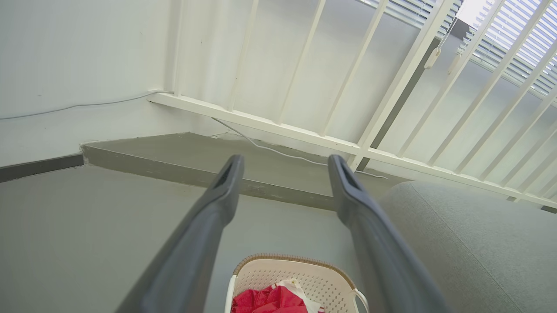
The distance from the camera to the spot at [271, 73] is 0.915 m.
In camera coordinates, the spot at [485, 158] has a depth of 0.985 m.
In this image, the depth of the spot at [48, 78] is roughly 0.475 m.
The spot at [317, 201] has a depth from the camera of 0.821 m.
